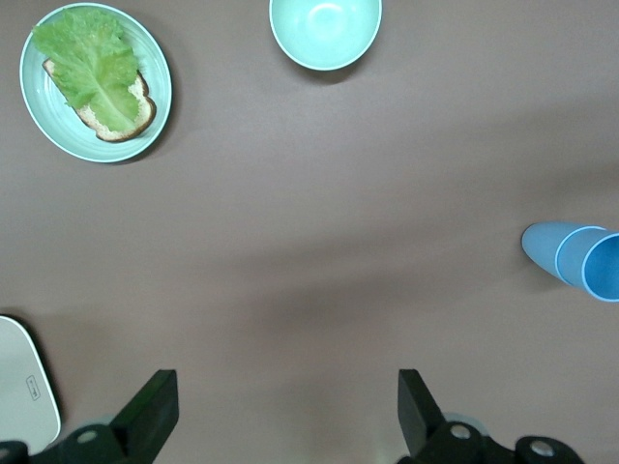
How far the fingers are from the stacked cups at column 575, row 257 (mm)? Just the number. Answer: 405
